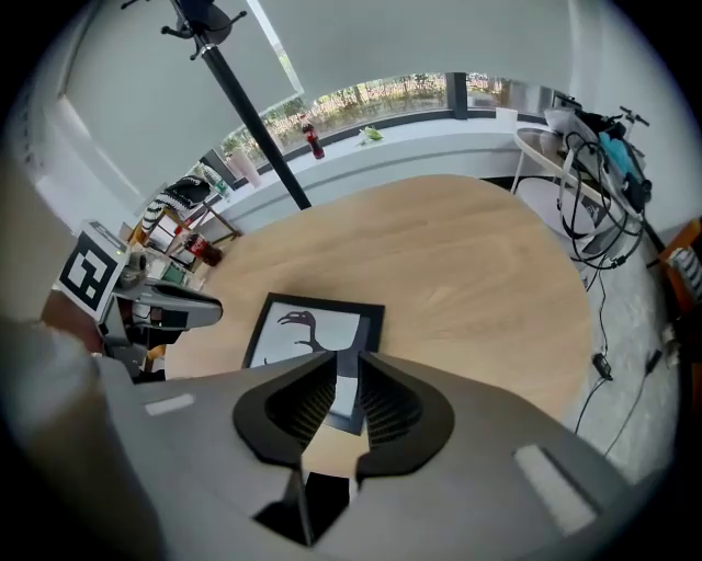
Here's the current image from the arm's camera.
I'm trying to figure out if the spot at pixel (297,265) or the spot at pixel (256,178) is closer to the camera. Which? The spot at pixel (297,265) is closest.
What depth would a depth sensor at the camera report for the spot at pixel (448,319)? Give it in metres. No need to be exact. It's 0.17 meters away.
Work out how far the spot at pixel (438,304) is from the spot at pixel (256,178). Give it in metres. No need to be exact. It's about 1.13 meters.
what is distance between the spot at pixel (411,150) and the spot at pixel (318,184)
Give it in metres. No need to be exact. Somewhere around 0.50 meters.
